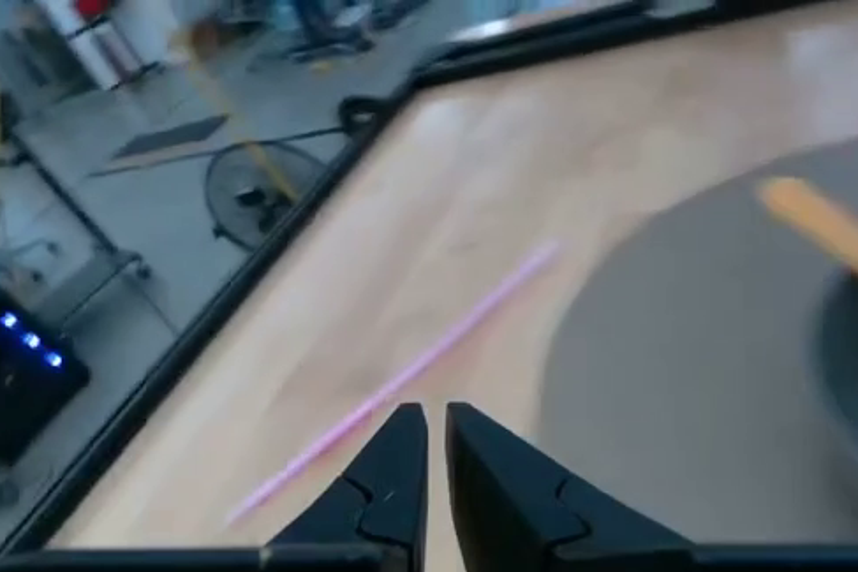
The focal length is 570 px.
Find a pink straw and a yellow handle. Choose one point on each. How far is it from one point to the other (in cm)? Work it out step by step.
Pink straw: at (550, 249), depth: about 40.4 cm
Yellow handle: at (816, 217), depth: about 22.4 cm
Gap in the image plane: about 5.2 cm
Depth gap = 40.4 - 22.4 = 18.0 cm
Straight-line distance = sqrt(gap in the image plane^2 + depth gap^2) = sqrt(5.2^2 + 18.0^2) = 18.7 cm
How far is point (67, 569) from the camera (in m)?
0.035
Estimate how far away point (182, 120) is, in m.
4.854
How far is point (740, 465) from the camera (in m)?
0.245
